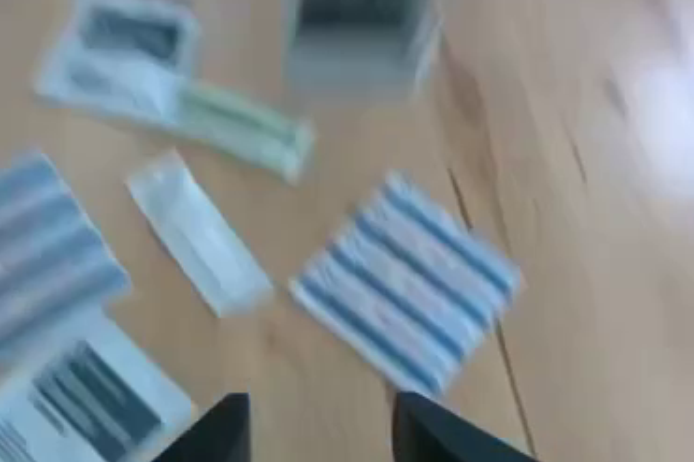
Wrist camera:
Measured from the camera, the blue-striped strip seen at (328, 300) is eight inches away.
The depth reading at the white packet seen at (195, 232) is eight inches.
